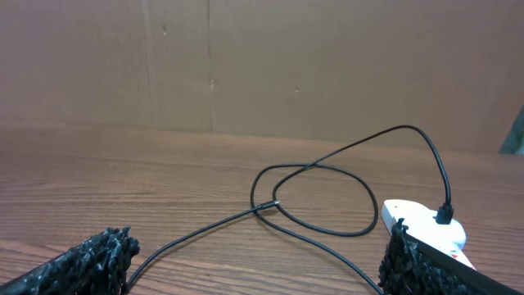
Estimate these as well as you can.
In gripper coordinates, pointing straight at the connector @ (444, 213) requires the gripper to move down.
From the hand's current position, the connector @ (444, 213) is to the right.
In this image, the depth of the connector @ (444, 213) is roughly 28.4cm.
